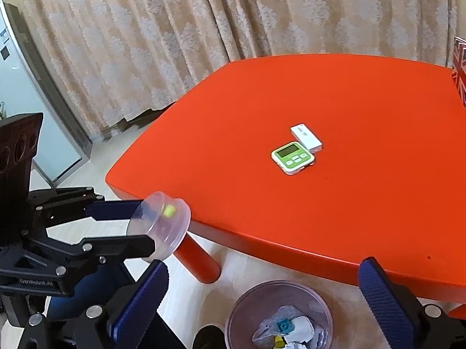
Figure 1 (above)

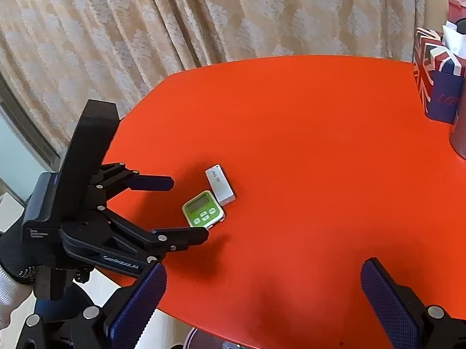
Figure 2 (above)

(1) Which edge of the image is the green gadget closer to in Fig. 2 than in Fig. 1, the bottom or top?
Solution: Bottom.
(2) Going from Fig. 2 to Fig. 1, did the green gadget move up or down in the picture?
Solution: Up.
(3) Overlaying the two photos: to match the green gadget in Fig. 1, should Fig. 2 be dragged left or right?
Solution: Right.
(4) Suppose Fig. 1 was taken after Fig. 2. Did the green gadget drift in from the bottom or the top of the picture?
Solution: The bottom.
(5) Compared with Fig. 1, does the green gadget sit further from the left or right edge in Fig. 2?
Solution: Right.
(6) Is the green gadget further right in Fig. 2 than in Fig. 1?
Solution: No.
